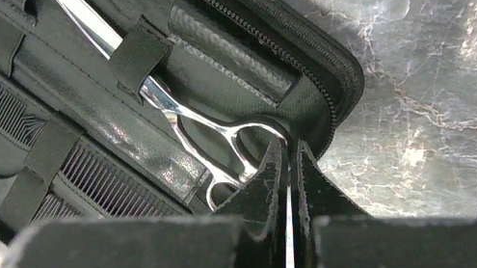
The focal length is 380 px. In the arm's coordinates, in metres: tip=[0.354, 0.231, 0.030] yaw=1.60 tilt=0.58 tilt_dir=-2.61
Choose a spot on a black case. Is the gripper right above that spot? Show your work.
Black case: at (245, 57)
Spot straight below the gripper: (304, 129)
Offset right in the image: about -0.018 m
Offset up in the image: about 0.036 m
Image right, in the arm's axes = (cos(yaw), sin(yaw)) = (cos(1.60), sin(1.60)) = (-0.029, 1.000)
Image up, in the arm's axes = (-sin(yaw), cos(yaw)) = (-1.000, -0.029)
Move = offset right * image right + offset up * image up = -0.018 * (-0.029, 1.000) + 0.036 * (-1.000, -0.029) = (-0.035, -0.019) m
Target = tip + move = (0.354, 0.231) + (-0.035, -0.019) = (0.319, 0.212) m
Length of the move = sqrt((-0.035)^2 + (-0.019)^2) = 0.040 m
Lined up (within 0.02 m)? 0.040 >= 0.02, so no
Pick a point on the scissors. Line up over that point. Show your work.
Scissors: at (91, 23)
Spot straight below the gripper: (304, 129)
Offset right in the image: about -0.090 m
Offset up in the image: about 0.046 m
Image right, in the arm's axes = (cos(yaw), sin(yaw)) = (cos(1.60), sin(1.60)) = (-0.029, 1.000)
Image up, in the arm's axes = (-sin(yaw), cos(yaw)) = (-1.000, -0.029)
Move = offset right * image right + offset up * image up = -0.090 * (-0.029, 1.000) + 0.046 * (-1.000, -0.029) = (-0.043, -0.091) m
Target = tip + move = (0.354, 0.231) + (-0.043, -0.091) = (0.311, 0.140) m
Length of the move = sqrt((-0.043)^2 + (-0.091)^2) = 0.101 m
Already lined up (within 0.02 m)? 0.101 >= 0.02, so no
